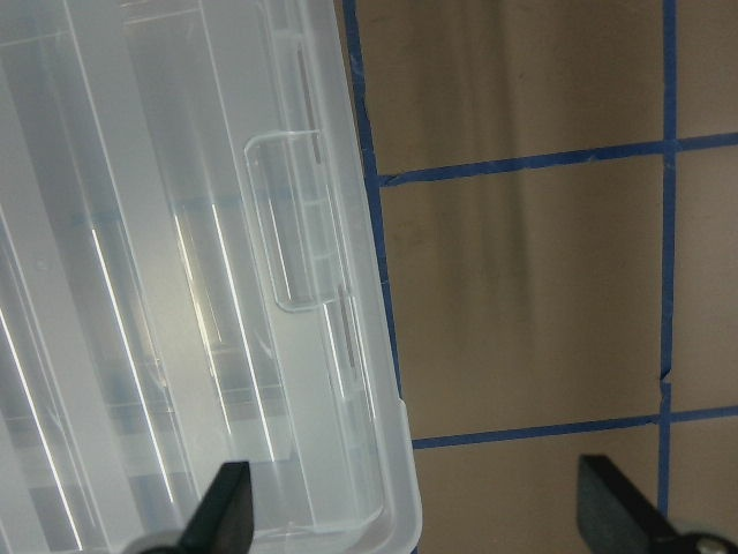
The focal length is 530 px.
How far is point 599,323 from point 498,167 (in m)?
0.161

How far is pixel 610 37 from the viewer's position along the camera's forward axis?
0.401 metres

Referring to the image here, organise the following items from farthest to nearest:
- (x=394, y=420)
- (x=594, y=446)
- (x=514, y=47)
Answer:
1. (x=594, y=446)
2. (x=514, y=47)
3. (x=394, y=420)

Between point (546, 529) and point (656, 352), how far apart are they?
199 millimetres

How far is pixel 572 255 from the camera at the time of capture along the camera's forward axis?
0.443m

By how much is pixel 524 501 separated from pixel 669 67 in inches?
15.51

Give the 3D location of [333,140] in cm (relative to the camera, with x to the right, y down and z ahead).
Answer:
(-2.2, -7.1, 28.3)

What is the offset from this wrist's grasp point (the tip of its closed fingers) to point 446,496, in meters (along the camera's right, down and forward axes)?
(0.056, 0.150, 0.341)

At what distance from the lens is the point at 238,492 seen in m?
0.130

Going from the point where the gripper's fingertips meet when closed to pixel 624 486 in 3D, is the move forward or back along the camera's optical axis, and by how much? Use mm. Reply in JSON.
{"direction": "back", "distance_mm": 34}

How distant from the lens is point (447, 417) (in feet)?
1.577

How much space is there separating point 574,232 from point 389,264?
155 mm

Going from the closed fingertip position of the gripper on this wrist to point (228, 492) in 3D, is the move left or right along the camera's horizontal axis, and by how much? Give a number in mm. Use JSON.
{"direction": "left", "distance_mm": 46}

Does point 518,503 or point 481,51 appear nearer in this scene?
point 481,51

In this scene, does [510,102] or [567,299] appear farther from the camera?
[567,299]

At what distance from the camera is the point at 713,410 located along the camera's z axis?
476 mm

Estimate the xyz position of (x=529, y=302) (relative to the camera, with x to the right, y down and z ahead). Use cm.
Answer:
(13.1, 2.5, 45.4)

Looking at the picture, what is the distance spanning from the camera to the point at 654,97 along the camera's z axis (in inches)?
16.20

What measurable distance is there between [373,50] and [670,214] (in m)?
0.272

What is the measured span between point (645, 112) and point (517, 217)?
0.411ft

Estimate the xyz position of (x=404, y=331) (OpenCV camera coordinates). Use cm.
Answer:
(2.4, 5.1, 46.1)

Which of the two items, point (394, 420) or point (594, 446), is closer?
point (394, 420)

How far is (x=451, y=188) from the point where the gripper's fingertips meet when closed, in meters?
0.304

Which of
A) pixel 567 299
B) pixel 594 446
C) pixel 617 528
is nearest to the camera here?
pixel 617 528

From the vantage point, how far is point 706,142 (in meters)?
0.419

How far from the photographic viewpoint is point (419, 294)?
452 mm

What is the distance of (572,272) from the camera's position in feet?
1.466
